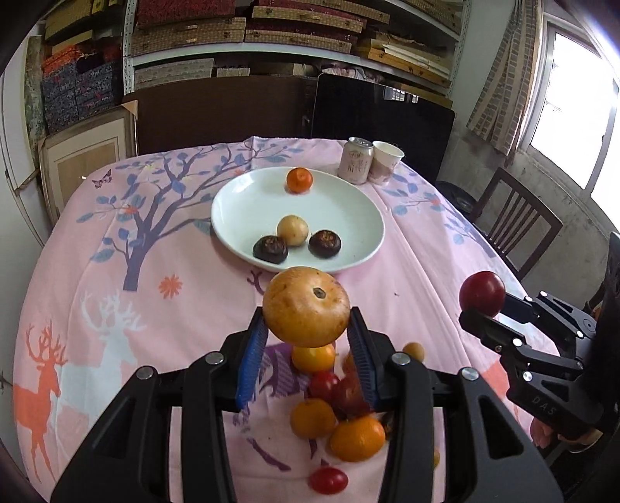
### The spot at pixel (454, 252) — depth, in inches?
It's 14.5 in away.

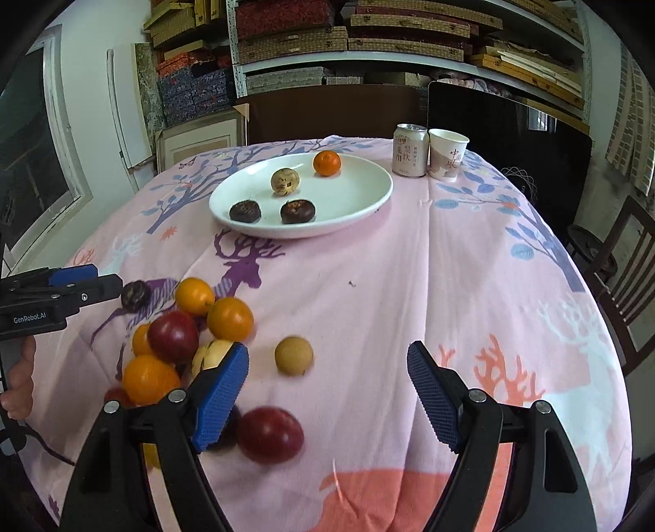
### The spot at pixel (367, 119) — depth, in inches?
It's 38.8 in away.

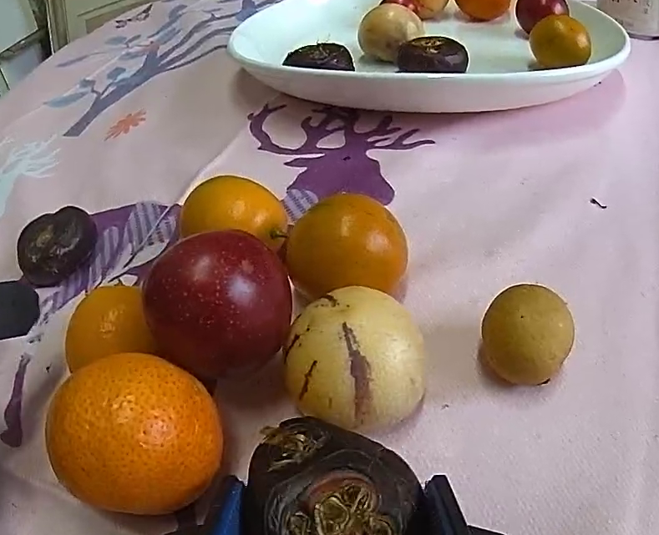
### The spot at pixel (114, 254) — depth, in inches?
It's 8.7 in away.

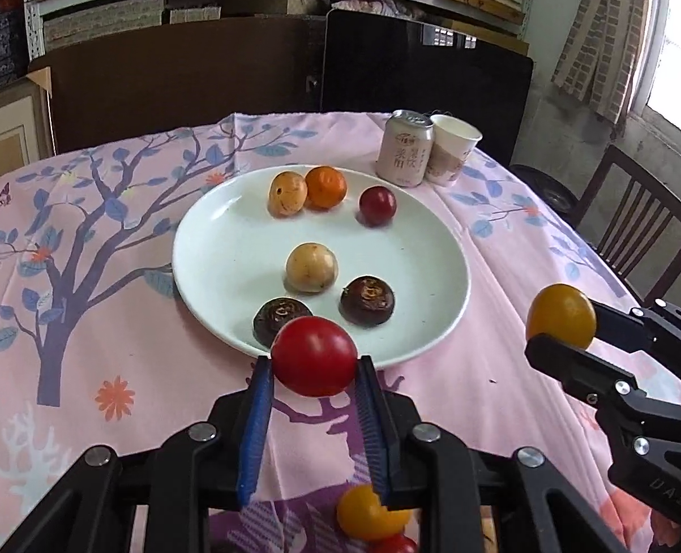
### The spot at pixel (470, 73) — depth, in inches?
It's 43.4 in away.

